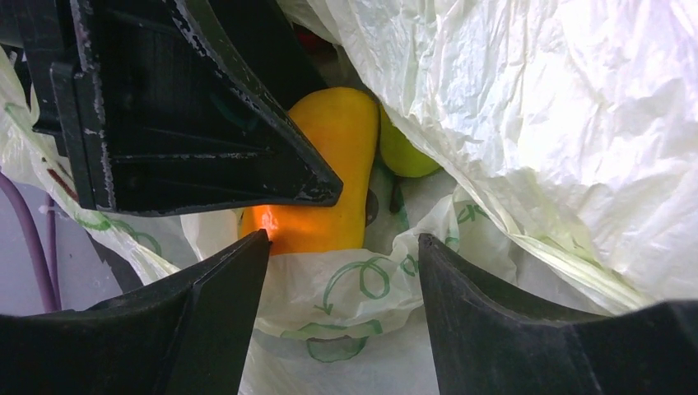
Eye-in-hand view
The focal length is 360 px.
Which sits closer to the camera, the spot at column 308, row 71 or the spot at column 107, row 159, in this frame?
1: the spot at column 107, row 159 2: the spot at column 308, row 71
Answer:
1: the spot at column 107, row 159
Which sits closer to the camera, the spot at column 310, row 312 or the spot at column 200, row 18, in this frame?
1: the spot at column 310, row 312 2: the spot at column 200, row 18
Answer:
2: the spot at column 200, row 18
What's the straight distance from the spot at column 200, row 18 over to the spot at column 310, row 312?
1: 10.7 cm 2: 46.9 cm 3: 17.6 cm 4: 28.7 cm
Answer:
1: 10.7 cm
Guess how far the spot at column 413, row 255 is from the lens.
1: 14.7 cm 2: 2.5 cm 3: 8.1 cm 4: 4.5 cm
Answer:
1: 14.7 cm
